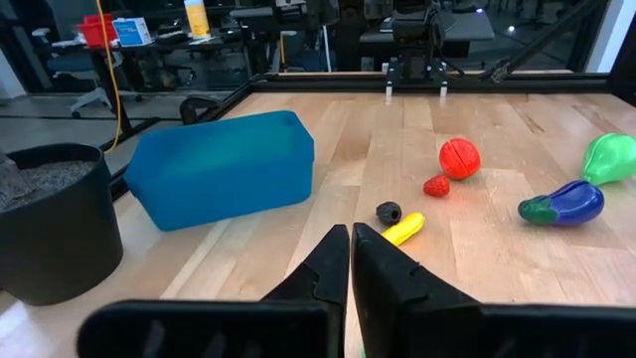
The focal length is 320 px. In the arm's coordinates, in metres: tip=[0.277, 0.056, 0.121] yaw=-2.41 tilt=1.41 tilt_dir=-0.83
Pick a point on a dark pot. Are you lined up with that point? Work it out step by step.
Dark pot: pixel (61, 240)
Going straight down, the gripper lands: below the image
Error right in the image ≈ -0.205 m
Error up in the image ≈ 0.097 m
Image right, in the arm's axes = (cos(yaw), sin(yaw)) = (cos(-2.41), sin(-2.41)) = (-0.744, -0.668)
Image up, in the arm's axes = (-sin(yaw), cos(yaw)) = (0.668, -0.744)
Move = error right × image right + error up × image up = -0.205 × (-0.744, -0.668) + 0.097 × (0.668, -0.744) = (0.217, 0.065) m
Target = tip + move = (0.277, 0.056) + (0.217, 0.065) = (0.494, 0.121) m
Length of the move = √(0.217² + 0.065²) = 0.227 m
Lined up (within 0.02 m)? 0.227 ≥ 0.02, so no
